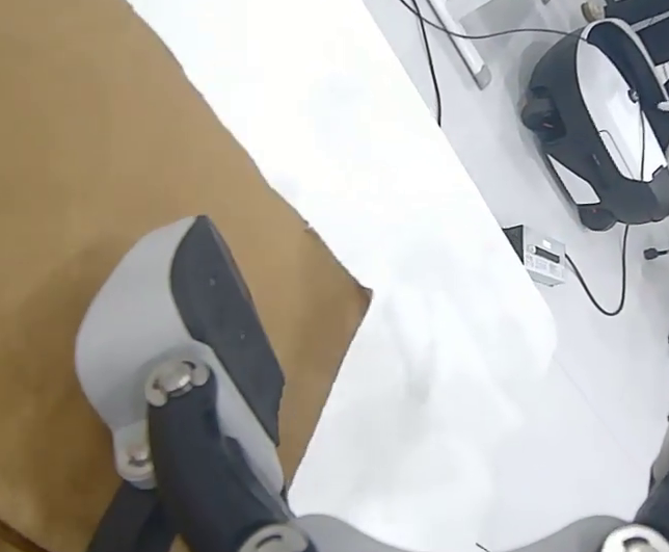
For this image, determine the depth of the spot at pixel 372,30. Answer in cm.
Roughly 39.0 cm.

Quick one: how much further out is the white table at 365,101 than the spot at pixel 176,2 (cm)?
Roughly 8.0 cm.

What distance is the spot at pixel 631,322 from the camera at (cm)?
Roughly 182.8 cm.

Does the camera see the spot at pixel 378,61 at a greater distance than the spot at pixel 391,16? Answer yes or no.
No.

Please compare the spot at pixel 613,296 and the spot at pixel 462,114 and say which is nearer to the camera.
The spot at pixel 462,114.

